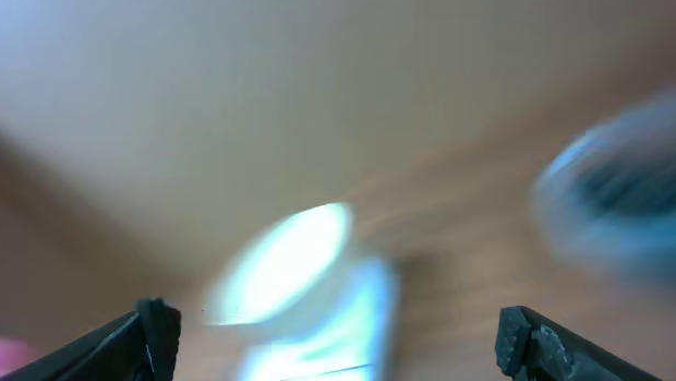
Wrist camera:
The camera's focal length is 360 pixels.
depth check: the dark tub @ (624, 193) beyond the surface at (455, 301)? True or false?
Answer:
false
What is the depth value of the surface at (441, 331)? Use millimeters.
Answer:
311 millimeters
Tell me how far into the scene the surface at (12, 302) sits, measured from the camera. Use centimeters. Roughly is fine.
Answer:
77 centimeters
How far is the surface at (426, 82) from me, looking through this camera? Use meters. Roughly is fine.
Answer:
0.56 meters
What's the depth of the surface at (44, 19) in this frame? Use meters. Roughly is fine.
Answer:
0.66 meters
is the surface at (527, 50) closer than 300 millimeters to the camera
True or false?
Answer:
false
